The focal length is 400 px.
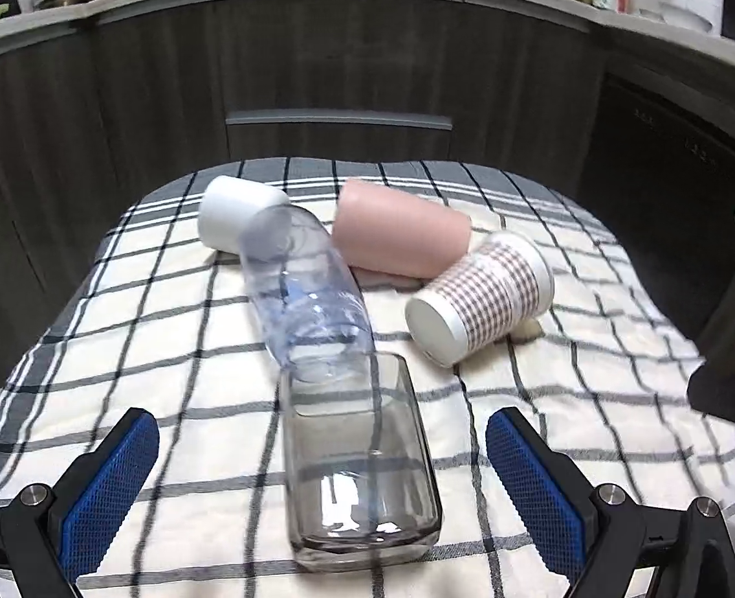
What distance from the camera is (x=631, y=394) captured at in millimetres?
250

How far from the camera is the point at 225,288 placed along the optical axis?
0.312 metres

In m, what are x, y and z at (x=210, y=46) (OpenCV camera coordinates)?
(-0.373, -0.633, 0.793)

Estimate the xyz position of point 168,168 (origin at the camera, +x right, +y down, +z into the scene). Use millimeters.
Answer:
(-568, -383, 1006)

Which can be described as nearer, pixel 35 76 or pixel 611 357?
pixel 611 357

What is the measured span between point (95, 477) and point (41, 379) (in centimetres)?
23.8

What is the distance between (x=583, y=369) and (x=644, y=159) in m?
0.741

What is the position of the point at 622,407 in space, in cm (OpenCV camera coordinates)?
(19.0, 7.8, 24.2)

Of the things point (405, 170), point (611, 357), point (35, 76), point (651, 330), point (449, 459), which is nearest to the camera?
point (449, 459)

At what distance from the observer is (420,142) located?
3.265 ft

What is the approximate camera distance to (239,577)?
15.0 centimetres

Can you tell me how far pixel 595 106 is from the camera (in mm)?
868

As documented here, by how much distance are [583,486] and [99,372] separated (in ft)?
0.944

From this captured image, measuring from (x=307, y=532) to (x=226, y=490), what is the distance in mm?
78

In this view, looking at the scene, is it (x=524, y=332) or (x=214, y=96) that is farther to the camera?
(x=214, y=96)

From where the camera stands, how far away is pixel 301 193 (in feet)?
1.472

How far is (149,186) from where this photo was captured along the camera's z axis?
3.415 feet

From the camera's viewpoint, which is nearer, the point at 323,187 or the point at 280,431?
the point at 280,431

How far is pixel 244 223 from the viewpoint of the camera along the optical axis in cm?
30.4

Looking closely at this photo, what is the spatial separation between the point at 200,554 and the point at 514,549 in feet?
0.530

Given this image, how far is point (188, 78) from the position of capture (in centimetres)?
84.1

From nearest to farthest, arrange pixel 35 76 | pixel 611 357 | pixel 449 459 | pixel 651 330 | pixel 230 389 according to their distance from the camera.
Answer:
pixel 449 459 < pixel 230 389 < pixel 611 357 < pixel 651 330 < pixel 35 76

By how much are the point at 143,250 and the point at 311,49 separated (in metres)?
0.737
